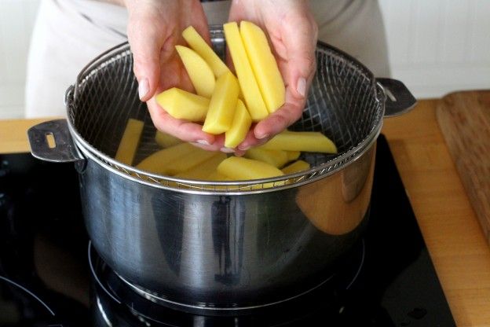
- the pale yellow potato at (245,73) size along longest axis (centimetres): 7.9
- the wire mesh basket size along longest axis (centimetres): 25.7
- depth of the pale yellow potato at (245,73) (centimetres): 86.2
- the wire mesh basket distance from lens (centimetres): 96.0
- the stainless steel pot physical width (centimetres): 23.1
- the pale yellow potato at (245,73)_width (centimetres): 1.2
